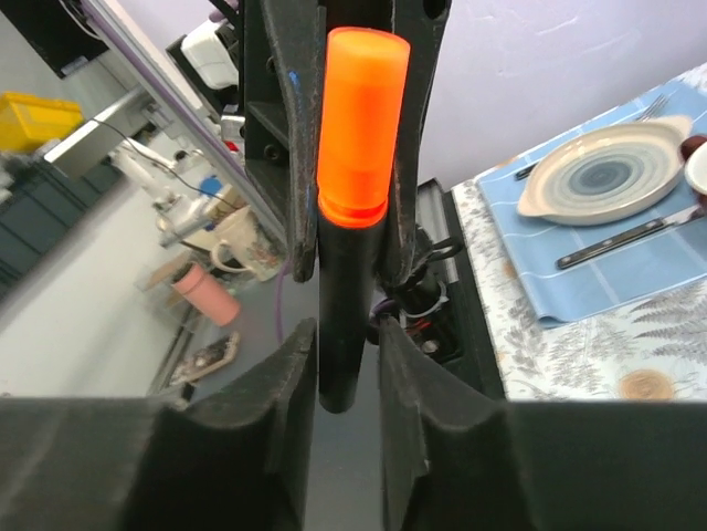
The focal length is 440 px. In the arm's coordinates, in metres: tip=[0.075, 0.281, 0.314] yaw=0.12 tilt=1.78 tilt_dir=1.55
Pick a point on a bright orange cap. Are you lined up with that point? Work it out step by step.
Bright orange cap: pixel (367, 60)
Where the gripper would land if lowered vertically: below the picture
Gap right in the picture ≈ 0.050 m
Gap up in the picture ≈ -0.033 m (measured in the arm's xy plane; from this camera angle, the point appears above the landing spot)
Picture right, in the arm's axes = (cos(yaw), sin(yaw)) = (cos(0.12), sin(0.12)) = (0.993, 0.120)
Picture up, in the arm's axes = (-sin(yaw), cos(yaw)) = (-0.120, 0.993)
Move = gap right × picture right + gap up × picture up = 0.050 × (0.993, 0.120) + (-0.033) × (-0.120, 0.993) = (0.054, -0.027) m
New position = tip + move = (0.075, 0.281) + (0.054, -0.027) = (0.129, 0.254) m
Distance to move = √(0.054² + (-0.027)²) = 0.060 m
Lined up (within 0.02 m)? 0.060 ≥ 0.02, so no
